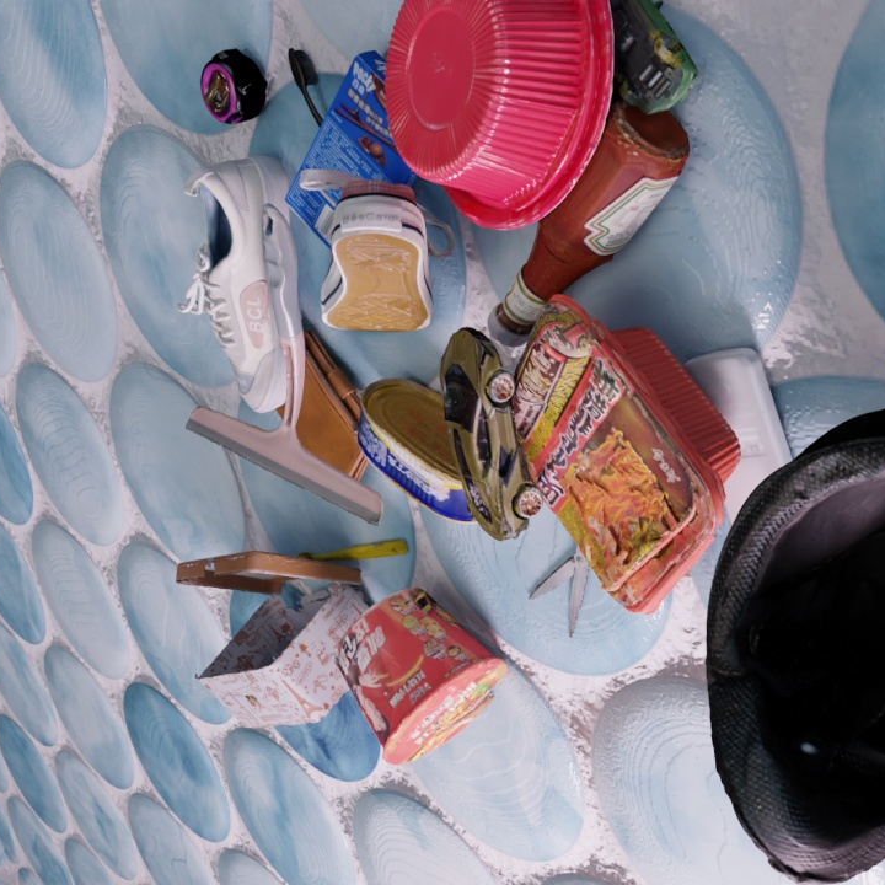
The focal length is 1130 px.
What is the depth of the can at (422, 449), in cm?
93.0
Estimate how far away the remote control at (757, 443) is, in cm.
73.9
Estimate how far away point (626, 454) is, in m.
0.717
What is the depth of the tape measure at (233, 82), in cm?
96.4
